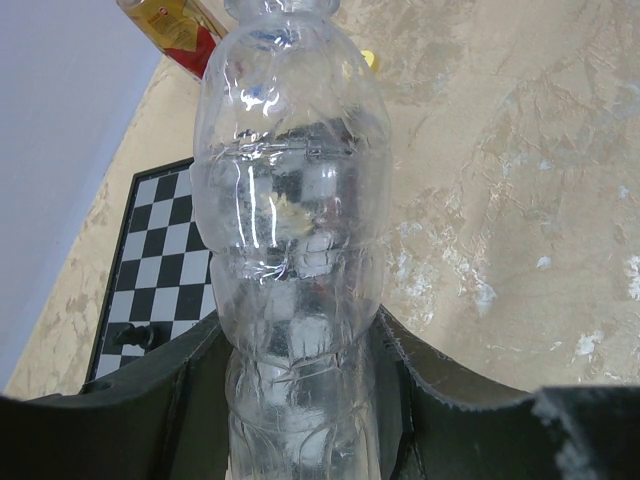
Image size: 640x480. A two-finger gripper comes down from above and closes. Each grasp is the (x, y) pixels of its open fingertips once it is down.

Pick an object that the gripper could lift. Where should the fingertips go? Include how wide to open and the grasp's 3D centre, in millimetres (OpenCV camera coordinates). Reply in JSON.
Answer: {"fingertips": [[135, 360], [152, 316]], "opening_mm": 45, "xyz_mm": [-185, 96, 392]}

